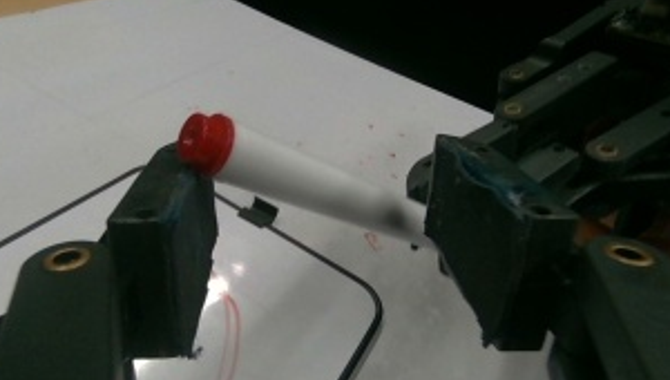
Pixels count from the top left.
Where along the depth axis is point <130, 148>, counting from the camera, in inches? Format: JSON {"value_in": 11.4}
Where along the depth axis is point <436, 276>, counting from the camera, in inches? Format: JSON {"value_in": 11.0}
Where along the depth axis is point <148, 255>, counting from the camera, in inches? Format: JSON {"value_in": 2.8}
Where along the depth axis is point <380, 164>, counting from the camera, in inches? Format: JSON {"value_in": 14.0}
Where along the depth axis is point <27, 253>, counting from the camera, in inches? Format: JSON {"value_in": 8.0}
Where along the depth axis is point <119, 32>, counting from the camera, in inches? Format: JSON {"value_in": 15.9}
